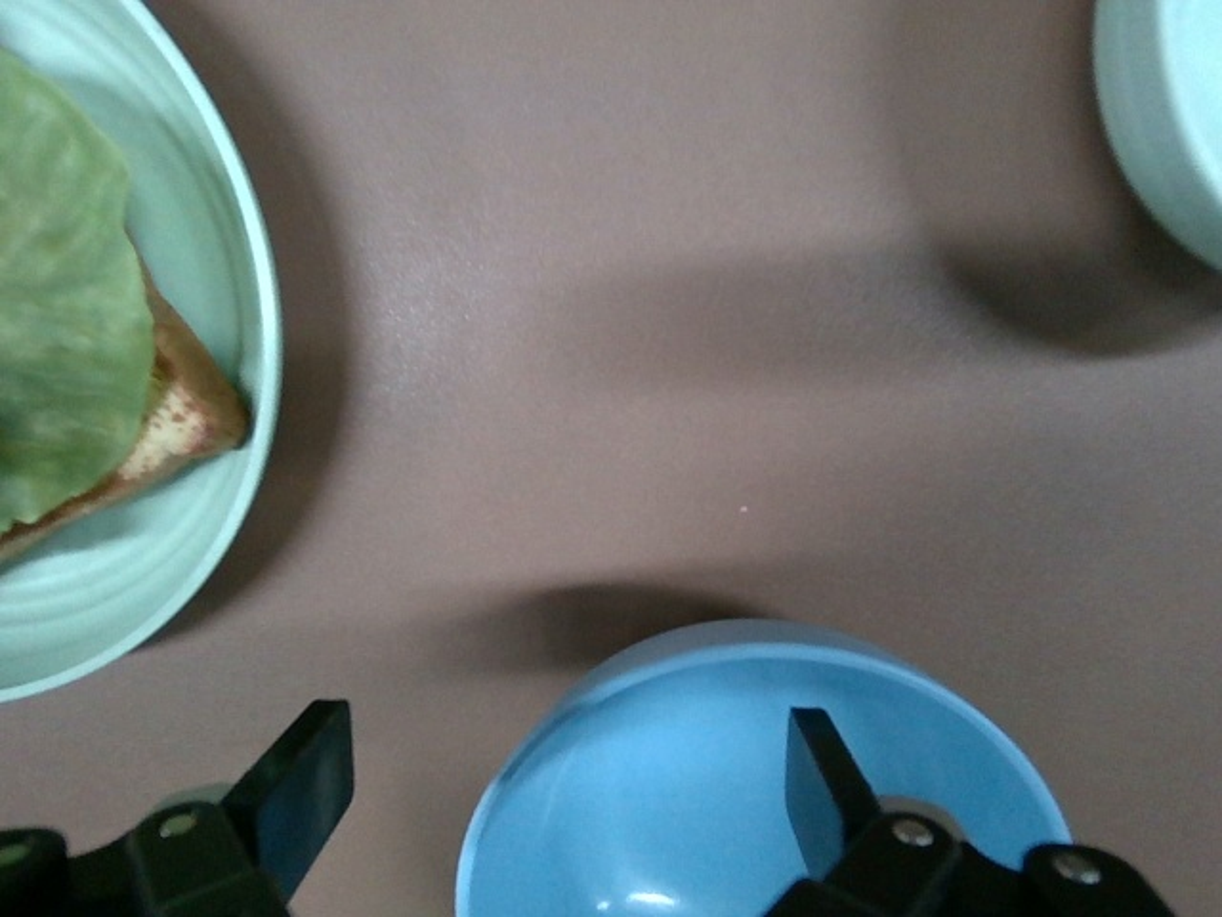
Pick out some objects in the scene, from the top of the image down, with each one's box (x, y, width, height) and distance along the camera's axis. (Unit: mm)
- light green plate: [0, 0, 281, 701], 201 mm
- light mint cup: [1094, 0, 128, 269], 127 mm
- green lettuce leaf: [0, 50, 155, 483], 158 mm
- bread slice: [0, 271, 250, 291], 171 mm
- blue bowl: [456, 621, 613, 296], 201 mm

